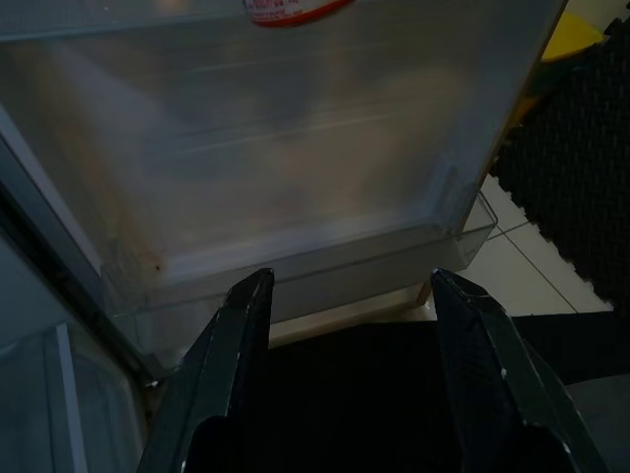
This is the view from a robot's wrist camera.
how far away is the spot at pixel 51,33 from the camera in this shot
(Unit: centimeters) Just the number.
20.4

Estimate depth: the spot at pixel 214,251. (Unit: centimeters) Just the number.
52.0

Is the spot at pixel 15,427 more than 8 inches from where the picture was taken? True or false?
true

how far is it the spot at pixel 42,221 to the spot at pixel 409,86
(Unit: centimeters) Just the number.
36.0

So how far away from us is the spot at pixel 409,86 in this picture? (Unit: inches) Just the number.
16.7

